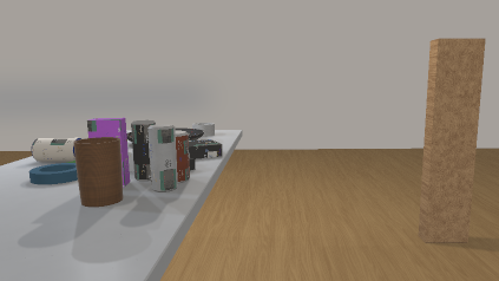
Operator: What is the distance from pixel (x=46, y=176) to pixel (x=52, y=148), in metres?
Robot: 0.246
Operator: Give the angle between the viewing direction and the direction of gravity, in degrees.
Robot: 81
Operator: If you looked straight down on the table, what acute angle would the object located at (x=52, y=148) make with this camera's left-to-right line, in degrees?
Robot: 2
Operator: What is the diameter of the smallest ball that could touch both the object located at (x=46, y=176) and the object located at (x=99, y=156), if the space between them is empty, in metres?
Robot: 0.154
